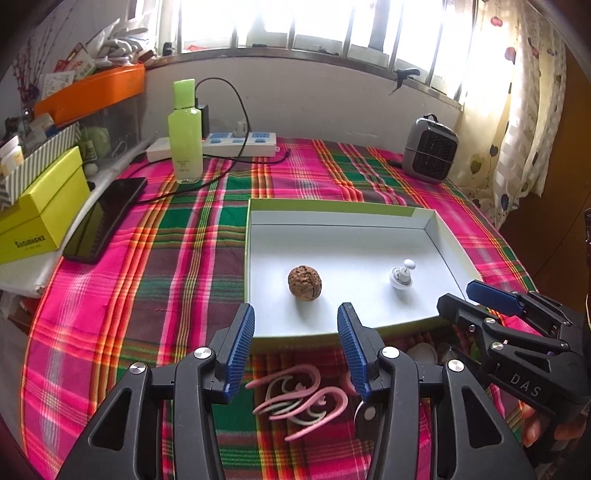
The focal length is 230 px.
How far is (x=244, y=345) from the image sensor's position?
0.092 meters

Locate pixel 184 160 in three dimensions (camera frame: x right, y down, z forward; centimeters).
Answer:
(-15.6, -12.7, 27.3)

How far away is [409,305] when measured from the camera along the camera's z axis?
0.647ft

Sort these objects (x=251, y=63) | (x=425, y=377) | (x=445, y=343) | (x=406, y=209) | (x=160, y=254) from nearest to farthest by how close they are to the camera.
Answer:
(x=425, y=377)
(x=445, y=343)
(x=160, y=254)
(x=406, y=209)
(x=251, y=63)

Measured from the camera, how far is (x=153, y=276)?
18.8 cm

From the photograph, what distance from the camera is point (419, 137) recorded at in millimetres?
357

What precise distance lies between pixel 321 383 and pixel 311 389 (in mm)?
21

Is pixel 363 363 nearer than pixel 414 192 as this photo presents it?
Yes

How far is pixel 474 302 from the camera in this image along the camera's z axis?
17.5 centimetres

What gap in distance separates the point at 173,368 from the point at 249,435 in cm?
8.8

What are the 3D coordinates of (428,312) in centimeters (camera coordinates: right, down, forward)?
(13.2, 6.1, 19.2)

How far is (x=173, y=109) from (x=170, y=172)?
0.270 m

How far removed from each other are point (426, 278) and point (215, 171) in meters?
0.337

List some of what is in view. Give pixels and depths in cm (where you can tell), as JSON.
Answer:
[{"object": "grey heater", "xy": [428, 148], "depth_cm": 36.7}, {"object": "black phone", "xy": [105, 217], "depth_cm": 21.6}, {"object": "brown walnut", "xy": [304, 284], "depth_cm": 17.5}, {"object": "yellow box", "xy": [41, 210]}, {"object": "green bottle", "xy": [184, 133], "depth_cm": 24.9}, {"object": "power strip", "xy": [240, 141], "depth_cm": 36.8}]

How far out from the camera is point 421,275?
22.6 cm

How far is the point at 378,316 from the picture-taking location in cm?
18.6

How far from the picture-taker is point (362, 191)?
33.5 centimetres

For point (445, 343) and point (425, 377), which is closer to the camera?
point (425, 377)
